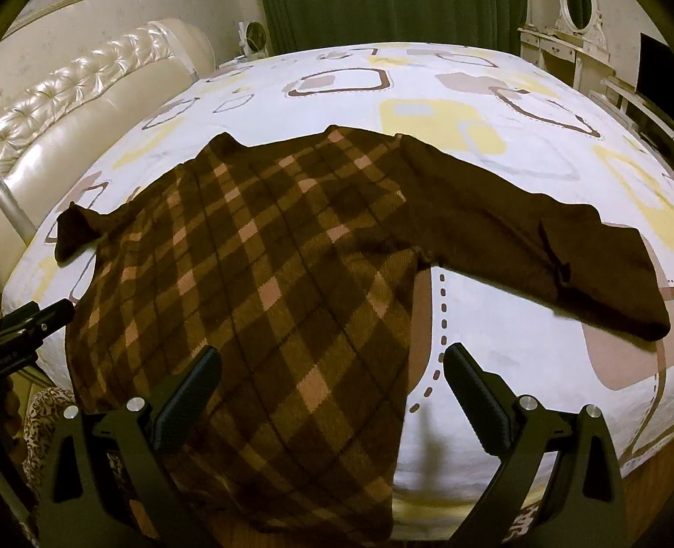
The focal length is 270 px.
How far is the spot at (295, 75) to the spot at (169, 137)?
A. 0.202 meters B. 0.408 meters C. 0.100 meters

B

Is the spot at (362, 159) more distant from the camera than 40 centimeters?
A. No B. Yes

A

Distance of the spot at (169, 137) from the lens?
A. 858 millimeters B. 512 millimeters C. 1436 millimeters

B

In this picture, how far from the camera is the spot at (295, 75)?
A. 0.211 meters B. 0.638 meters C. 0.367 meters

B

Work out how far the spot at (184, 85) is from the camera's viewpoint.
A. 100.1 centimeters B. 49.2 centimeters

A

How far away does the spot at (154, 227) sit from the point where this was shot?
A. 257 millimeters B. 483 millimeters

A

